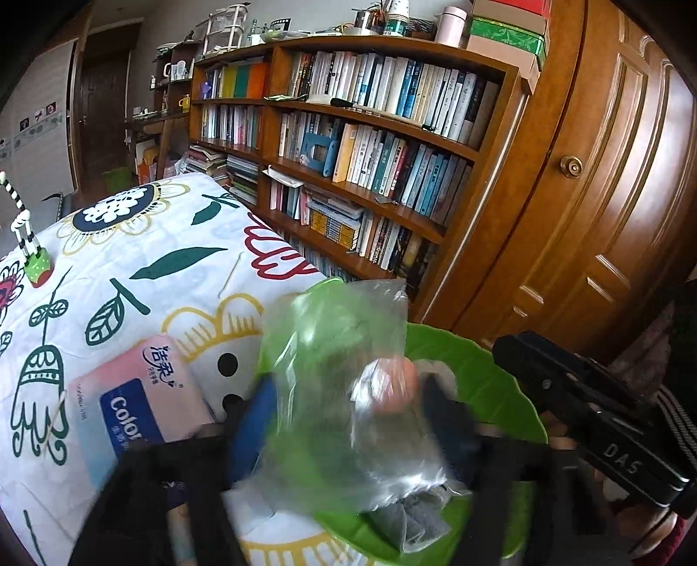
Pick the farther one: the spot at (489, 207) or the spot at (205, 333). the spot at (489, 207)
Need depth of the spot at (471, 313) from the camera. 966 mm
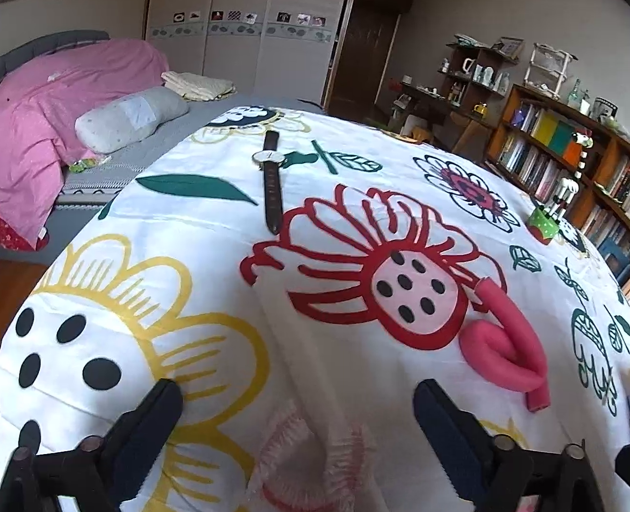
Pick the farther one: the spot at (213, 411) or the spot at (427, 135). the spot at (427, 135)
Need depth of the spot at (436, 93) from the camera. 2202 mm
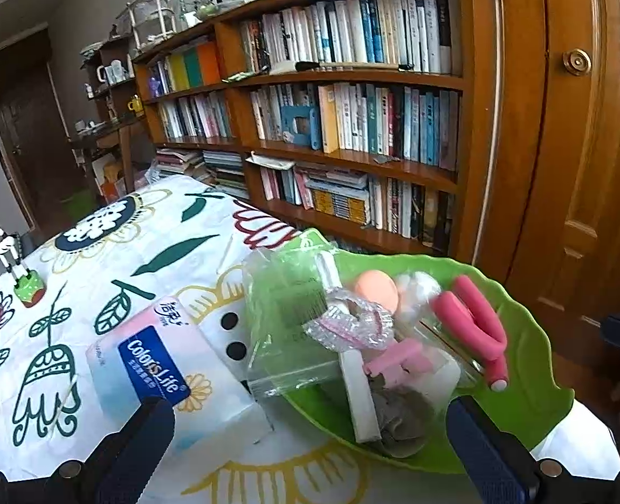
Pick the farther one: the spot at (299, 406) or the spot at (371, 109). the spot at (371, 109)
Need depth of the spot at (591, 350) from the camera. 799 mm
